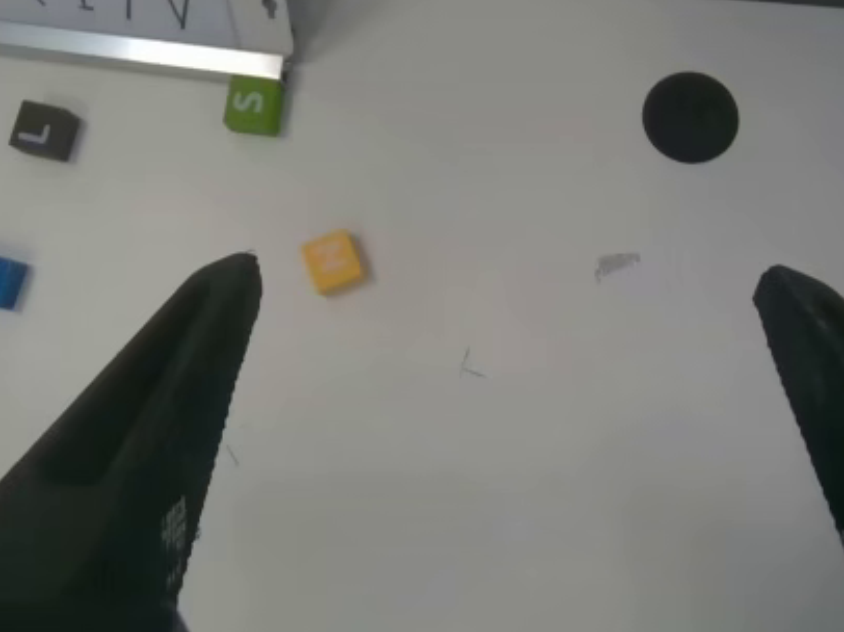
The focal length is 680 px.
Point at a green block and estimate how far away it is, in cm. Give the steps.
Position in the image: (254, 113)
Endpoints: (228, 102), (282, 109)
Size in pixels = √((282 - 228)² + (109 - 102)²) = 54 px
Real size ≈ 3.2 cm
Distance = focal length × real size / size in pixels = 680 × 3.2 / 54 = 40.3 cm
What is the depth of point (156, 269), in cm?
40.8
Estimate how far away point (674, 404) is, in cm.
39.3
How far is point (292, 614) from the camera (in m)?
0.380
